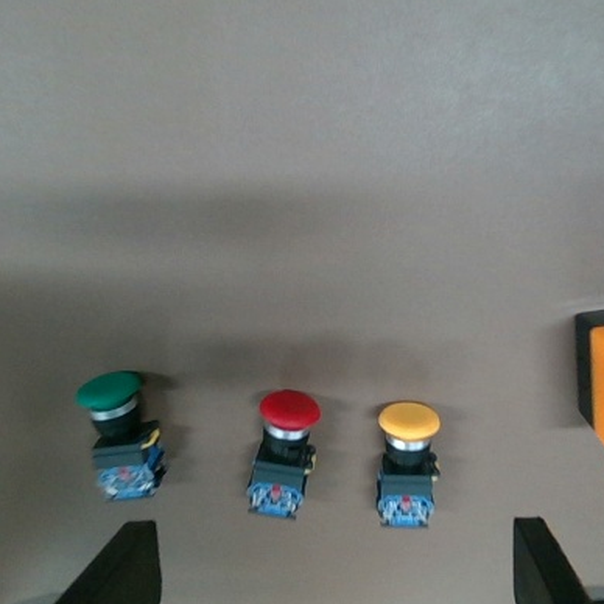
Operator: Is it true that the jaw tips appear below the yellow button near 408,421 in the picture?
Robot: Yep.
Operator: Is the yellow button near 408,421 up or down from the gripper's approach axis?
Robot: You'd move down.
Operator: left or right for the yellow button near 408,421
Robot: Right, no doubt.
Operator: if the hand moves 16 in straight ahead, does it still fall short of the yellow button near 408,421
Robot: nope
